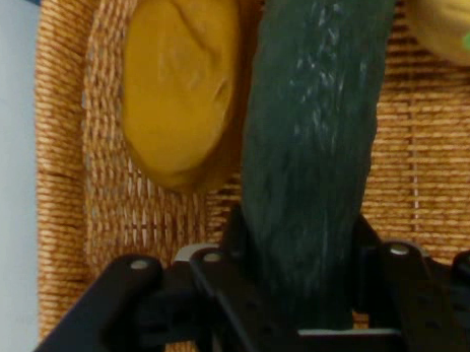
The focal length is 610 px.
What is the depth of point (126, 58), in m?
0.24
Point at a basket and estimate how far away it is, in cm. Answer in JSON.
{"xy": [441, 187], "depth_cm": 24.5}
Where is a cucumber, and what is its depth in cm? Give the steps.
Location: (310, 128)
Edge pixels: (248, 109), (376, 128)
Size in the image = sqrt((376 - 248)^2 + (128 - 109)^2) = 129 px
True size: about 3.4 cm
Depth = focal length * true size / size in the image = 610 * 3.4 / 129 = 16.1 cm
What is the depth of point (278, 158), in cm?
15.8
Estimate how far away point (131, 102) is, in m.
0.24
